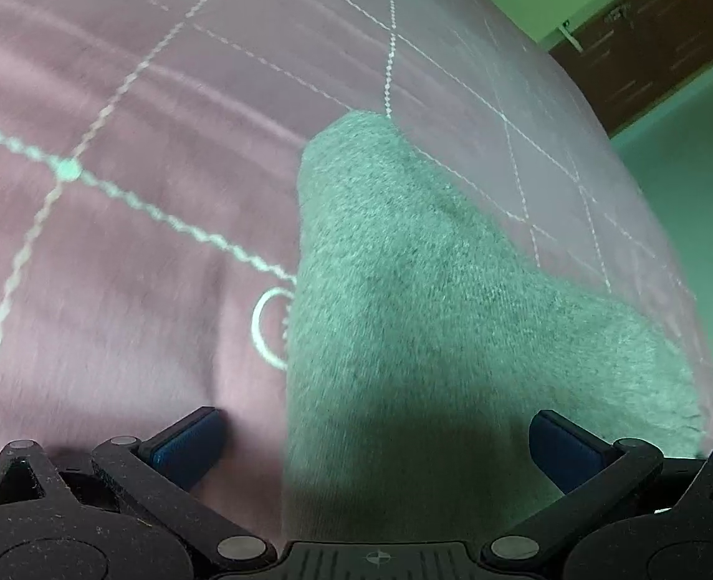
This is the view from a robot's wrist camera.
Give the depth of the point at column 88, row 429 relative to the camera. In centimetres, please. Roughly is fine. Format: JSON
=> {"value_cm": 11}
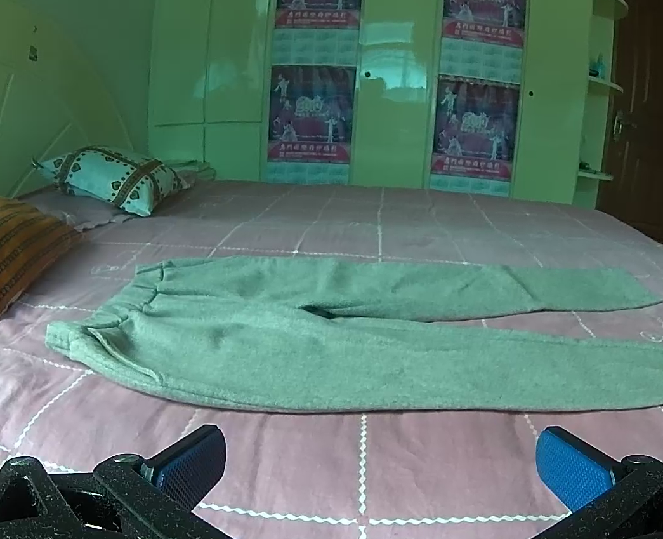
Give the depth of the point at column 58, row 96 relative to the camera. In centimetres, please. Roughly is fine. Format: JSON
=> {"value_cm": 132}
